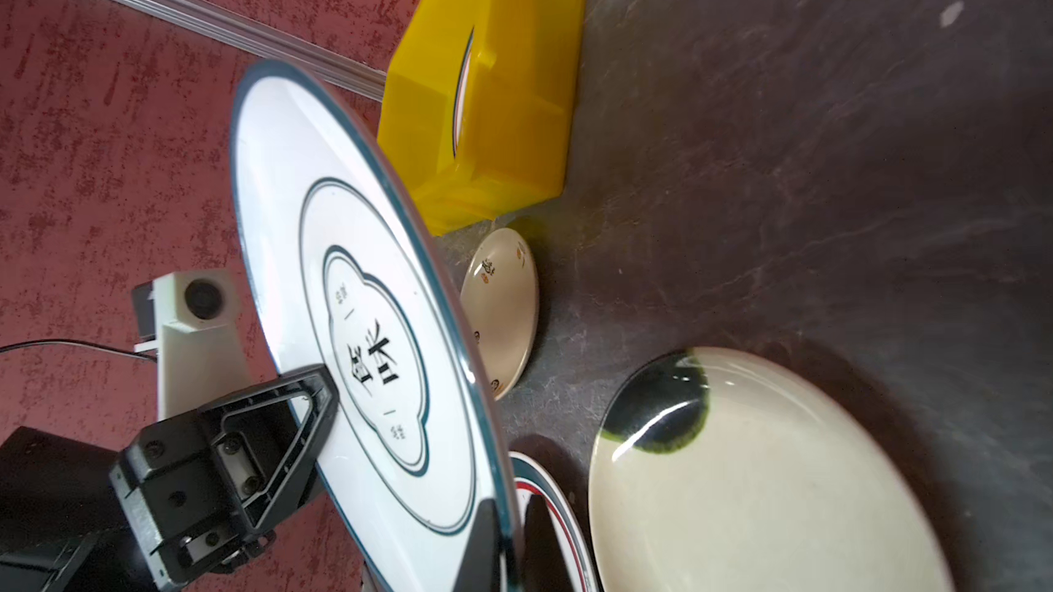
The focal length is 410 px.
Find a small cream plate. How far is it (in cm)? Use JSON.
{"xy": [502, 306], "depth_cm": 39.8}
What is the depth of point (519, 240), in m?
0.361
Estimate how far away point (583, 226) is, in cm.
31.3
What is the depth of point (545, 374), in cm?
32.8
